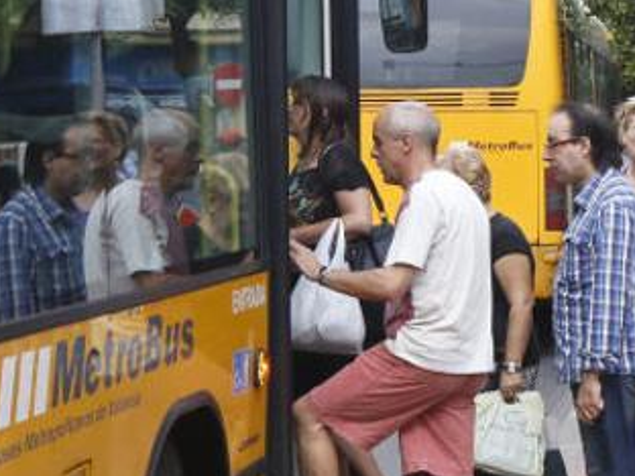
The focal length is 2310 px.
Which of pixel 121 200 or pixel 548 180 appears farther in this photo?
pixel 548 180

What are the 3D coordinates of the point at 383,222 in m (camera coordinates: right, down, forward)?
(0.28, -0.06, 9.67)

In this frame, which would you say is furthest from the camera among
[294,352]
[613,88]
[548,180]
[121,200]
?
[613,88]

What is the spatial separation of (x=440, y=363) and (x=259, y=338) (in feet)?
2.84

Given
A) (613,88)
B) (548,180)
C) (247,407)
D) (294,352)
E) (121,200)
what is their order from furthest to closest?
(613,88), (548,180), (294,352), (247,407), (121,200)

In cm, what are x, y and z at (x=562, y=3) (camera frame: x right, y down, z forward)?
(204, -197, 1924)

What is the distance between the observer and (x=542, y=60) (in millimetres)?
17700

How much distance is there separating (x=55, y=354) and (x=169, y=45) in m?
1.21

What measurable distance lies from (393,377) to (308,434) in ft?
1.05

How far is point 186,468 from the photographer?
6032mm

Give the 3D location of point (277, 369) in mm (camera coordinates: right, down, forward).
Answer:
(-114, 379, 6717)

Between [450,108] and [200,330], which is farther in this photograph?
[450,108]

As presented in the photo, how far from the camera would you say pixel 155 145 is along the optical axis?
18.0ft

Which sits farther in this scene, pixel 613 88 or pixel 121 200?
pixel 613 88

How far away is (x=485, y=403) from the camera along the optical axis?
313 inches

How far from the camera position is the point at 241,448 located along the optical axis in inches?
249

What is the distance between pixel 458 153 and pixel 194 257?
8.78 ft

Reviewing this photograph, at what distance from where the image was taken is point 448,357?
720cm

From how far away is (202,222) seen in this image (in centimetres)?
596

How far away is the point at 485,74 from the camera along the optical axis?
700 inches

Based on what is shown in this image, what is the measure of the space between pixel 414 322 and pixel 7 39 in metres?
2.98

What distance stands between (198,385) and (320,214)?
6.02 feet

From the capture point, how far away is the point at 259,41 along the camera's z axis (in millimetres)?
6504
